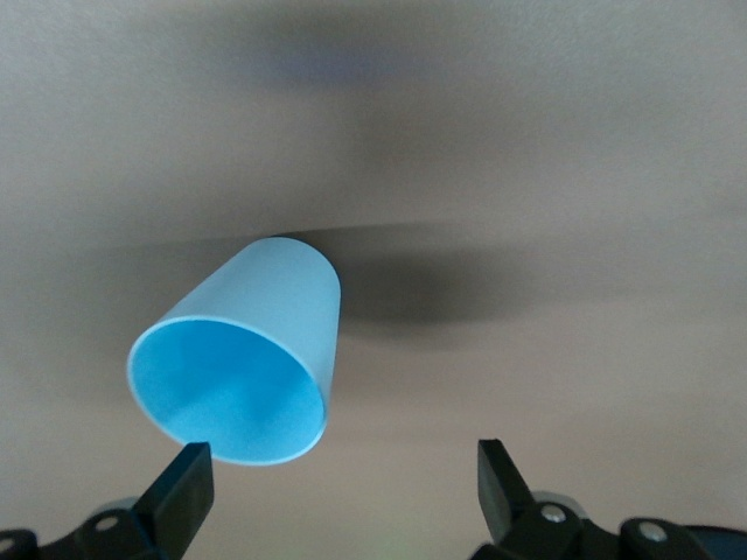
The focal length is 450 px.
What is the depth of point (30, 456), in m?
0.360
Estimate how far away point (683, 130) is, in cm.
17.9
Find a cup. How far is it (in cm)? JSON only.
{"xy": [231, 370], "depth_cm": 22.4}
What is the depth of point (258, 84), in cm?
18.9
